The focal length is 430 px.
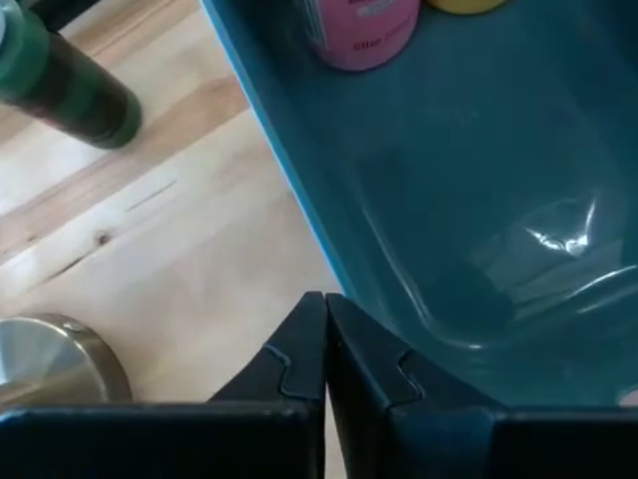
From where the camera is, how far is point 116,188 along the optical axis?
0.653 feet

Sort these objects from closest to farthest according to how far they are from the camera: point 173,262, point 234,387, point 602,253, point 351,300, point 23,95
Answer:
point 234,387 → point 351,300 → point 23,95 → point 602,253 → point 173,262

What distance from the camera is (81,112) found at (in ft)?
0.55

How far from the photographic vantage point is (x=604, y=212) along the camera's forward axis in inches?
6.73

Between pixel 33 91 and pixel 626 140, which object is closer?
pixel 33 91

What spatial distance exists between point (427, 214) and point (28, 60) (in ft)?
0.51

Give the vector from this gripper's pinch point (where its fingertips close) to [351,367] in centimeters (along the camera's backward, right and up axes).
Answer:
(3.6, 0.5, -0.2)

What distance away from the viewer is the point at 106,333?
193mm

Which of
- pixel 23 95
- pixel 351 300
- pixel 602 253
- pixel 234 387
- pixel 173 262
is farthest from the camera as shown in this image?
pixel 173 262

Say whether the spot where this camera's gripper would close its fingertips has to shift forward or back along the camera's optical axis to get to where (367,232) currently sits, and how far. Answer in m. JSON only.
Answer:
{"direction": "forward", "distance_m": 0.067}

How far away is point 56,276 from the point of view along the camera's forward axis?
0.649 ft

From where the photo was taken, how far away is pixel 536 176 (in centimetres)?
17.5

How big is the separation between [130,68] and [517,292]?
201 mm

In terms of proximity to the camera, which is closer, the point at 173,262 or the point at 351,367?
the point at 351,367

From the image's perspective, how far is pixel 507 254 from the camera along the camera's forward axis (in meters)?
0.17

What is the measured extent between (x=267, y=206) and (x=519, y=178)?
10.2 cm

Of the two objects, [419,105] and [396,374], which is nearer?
[396,374]

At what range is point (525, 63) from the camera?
17.9 centimetres

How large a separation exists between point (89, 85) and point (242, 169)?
7.0 cm

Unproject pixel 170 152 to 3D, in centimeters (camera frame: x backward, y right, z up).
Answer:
(-19.7, -7.0, 4.1)

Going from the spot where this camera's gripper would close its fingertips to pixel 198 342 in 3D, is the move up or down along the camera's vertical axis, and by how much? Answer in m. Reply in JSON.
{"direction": "down", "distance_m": 0.026}

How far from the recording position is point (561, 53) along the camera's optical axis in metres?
0.18

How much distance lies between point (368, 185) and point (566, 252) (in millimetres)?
79

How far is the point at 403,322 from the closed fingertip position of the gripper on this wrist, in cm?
6.8

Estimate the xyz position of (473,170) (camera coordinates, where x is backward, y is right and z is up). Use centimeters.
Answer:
(-17.7, 6.1, 2.7)

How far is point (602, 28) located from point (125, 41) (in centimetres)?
20.6

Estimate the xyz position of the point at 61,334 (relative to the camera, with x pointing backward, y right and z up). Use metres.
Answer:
(-0.182, -0.115, -0.043)
